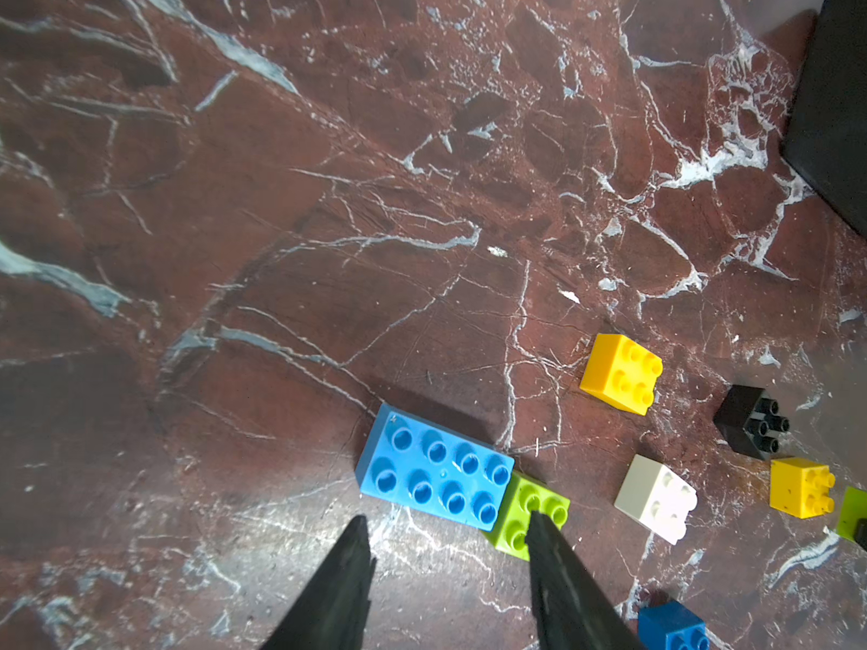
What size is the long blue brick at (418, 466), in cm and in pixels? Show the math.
Physical size ≈ 6.7 cm
Edge pixels: (365, 445), (503, 501)
Apparent size = √((503 - 365)² + (501 - 445)²) = 149 px
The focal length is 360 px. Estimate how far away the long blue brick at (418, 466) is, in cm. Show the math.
Depth = focal length · physical size / apparent size = 360 · 6.7 / 149 = 16.2 cm
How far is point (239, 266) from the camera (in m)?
0.146
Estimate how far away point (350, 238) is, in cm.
16.1
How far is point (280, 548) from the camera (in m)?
0.150
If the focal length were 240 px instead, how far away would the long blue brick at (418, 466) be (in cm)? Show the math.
Depth = focal length · physical size / apparent size = 240 · 6.7 / 149 = 10.8 cm
